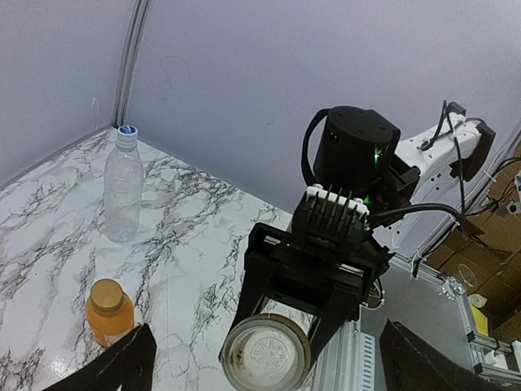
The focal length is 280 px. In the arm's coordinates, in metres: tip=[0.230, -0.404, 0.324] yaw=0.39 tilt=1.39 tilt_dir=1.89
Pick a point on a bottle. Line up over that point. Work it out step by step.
Bottle: at (124, 178)
Going straight down, the gripper lands at: (242, 368)
Gap right in the picture ≈ -0.162 m
Gap up in the picture ≈ 0.274 m
Picture right, in the arm's axes = (cos(yaw), sin(yaw)) = (cos(0.39), sin(0.39)) = (0.925, 0.380)
Picture up, in the arm's axes = (-sin(yaw), cos(yaw)) = (-0.380, 0.925)
Move = gap right × picture right + gap up × picture up = -0.162 × (0.925, 0.380) + 0.274 × (-0.380, 0.925) = (-0.254, 0.192) m
Target = tip + move = (0.230, -0.404) + (-0.254, 0.192) = (-0.024, -0.212) m
Length of the move = √((-0.254)² + 0.192²) = 0.318 m
Lined up before moving (within 0.02 m)? 0.318 ≥ 0.02, so no
